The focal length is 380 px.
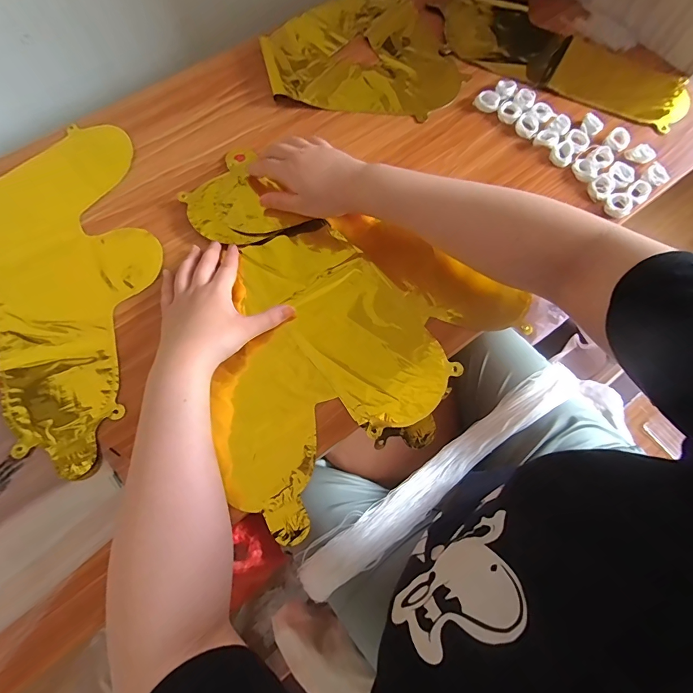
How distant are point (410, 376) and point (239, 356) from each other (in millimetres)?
187

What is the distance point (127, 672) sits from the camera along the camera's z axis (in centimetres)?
26.6

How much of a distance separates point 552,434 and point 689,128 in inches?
18.09

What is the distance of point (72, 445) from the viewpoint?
14.72 inches

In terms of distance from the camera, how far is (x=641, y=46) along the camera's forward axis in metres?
0.57

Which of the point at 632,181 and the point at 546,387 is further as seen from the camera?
the point at 546,387

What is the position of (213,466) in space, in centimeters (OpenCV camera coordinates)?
(-12.0, 10.8, 34.4)

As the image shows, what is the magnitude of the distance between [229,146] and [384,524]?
1.848ft

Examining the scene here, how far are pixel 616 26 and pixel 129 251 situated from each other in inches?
29.92

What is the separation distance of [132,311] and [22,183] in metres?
0.23

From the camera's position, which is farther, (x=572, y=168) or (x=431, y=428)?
(x=572, y=168)

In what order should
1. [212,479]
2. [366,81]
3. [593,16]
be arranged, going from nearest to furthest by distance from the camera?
[212,479] < [366,81] < [593,16]

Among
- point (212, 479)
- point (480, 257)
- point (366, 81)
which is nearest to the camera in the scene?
point (212, 479)

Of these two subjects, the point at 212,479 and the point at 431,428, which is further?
the point at 431,428

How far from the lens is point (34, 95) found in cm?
62.7

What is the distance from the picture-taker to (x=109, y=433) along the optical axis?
0.38m

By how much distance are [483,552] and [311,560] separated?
331mm

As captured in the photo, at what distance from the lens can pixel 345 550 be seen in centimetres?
53.6

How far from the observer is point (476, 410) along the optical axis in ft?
2.19

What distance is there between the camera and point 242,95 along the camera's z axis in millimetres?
534

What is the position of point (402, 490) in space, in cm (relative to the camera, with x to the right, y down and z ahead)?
(8.6, 22.0, 58.2)

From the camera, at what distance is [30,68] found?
0.61 metres

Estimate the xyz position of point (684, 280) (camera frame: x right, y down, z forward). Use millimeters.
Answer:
(235, -46, 265)
